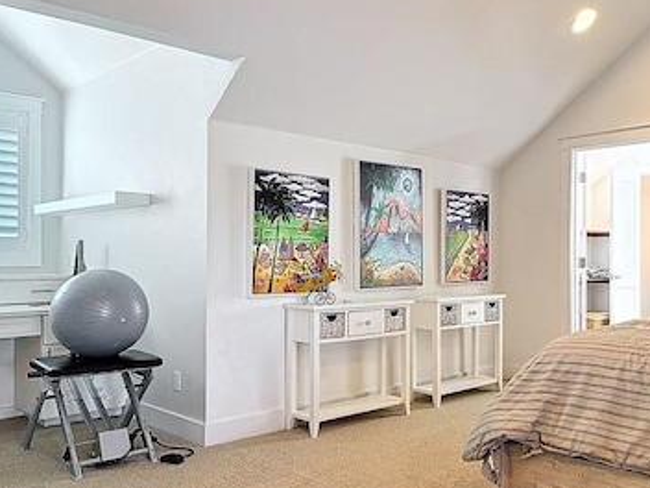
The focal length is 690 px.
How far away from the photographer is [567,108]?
220 inches

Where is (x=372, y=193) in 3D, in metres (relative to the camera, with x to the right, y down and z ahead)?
(0.35, -0.37, 5.06)

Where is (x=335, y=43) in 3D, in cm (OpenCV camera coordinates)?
(6, -115, 397)

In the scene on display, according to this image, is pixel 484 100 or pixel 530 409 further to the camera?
pixel 484 100

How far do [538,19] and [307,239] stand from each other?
209 centimetres

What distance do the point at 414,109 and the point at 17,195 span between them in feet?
10.00

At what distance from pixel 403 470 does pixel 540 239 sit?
2990mm

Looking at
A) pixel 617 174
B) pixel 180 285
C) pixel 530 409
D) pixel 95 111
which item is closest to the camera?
pixel 530 409

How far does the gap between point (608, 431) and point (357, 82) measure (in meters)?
2.72

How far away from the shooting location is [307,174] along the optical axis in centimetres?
467

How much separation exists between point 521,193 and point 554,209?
1.19 ft

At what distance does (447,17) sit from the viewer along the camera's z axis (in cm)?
408

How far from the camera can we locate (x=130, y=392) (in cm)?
395

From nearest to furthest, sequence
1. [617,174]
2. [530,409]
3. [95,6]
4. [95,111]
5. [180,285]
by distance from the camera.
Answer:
[530,409] → [95,6] → [180,285] → [95,111] → [617,174]

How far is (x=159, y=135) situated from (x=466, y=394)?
306cm

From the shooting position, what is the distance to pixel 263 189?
4.41m

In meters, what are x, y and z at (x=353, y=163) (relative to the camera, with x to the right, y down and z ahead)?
(0.21, -0.58, 4.96)

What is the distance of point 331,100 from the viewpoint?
442 centimetres

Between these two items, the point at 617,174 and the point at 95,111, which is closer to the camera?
the point at 95,111

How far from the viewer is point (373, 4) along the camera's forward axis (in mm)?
3757

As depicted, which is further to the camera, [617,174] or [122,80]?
[617,174]

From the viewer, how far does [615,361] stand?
2.42 meters

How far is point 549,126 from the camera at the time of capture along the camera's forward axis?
5755 mm
